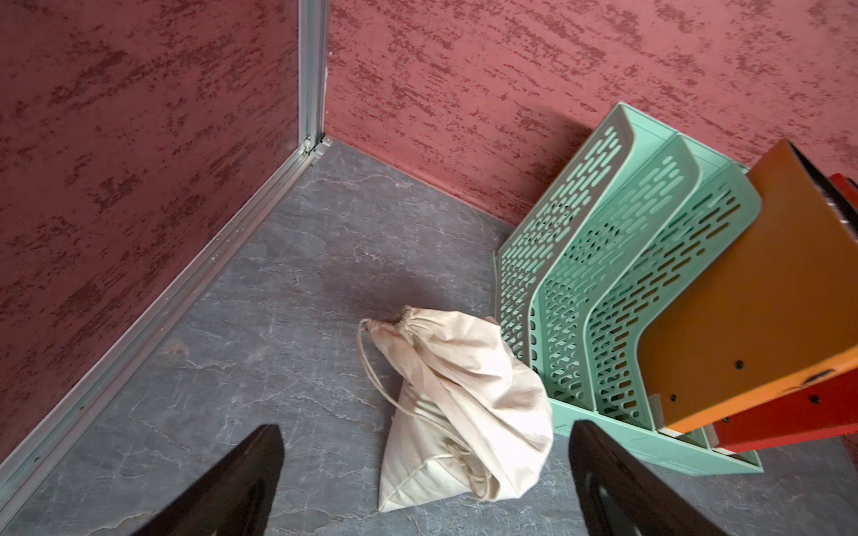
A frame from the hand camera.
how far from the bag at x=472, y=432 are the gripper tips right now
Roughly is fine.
6 in.

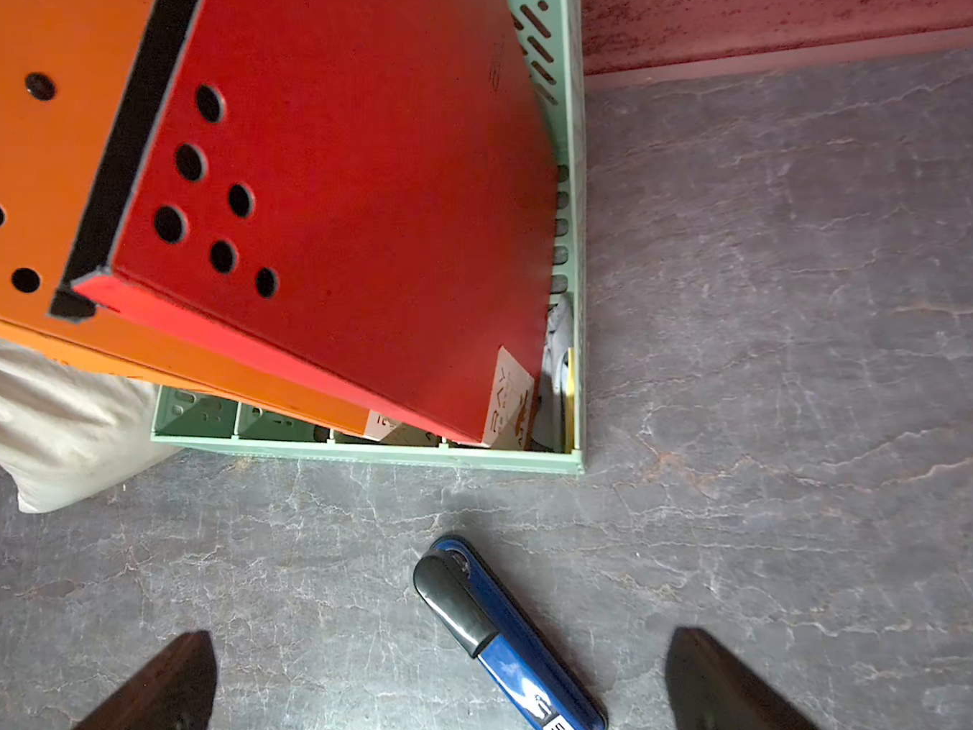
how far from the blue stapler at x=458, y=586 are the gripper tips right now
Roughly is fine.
9 in.

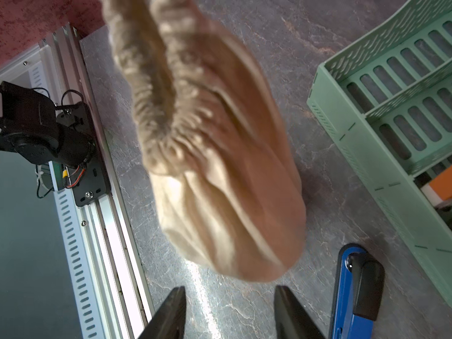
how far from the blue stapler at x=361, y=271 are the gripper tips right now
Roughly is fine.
9 in.

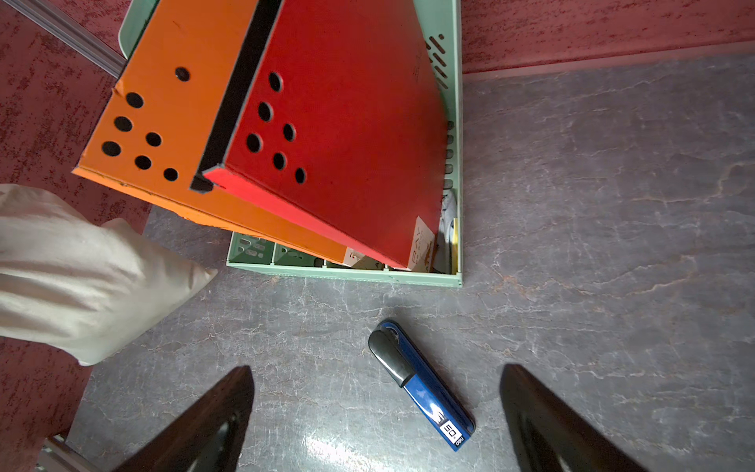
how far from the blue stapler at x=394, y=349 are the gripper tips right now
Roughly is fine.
9 in.

